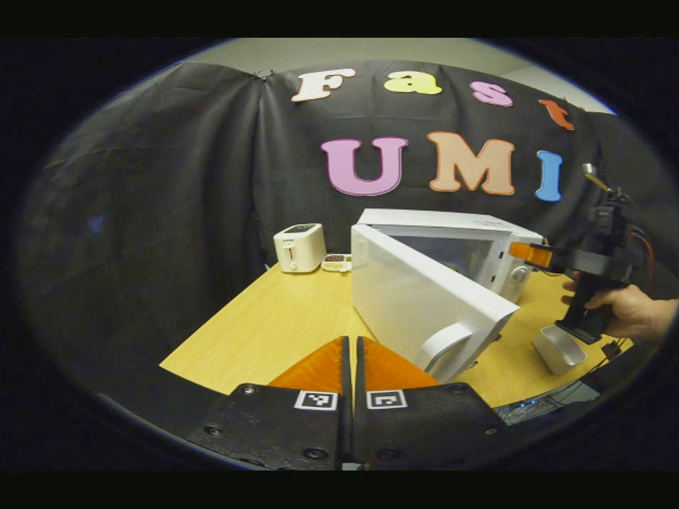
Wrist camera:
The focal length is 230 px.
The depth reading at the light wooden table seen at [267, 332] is 42 cm.
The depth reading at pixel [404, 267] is 26 cm.
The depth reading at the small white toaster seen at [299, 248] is 67 cm.
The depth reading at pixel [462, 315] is 17 cm.
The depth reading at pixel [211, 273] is 73 cm.
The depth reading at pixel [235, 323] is 44 cm.
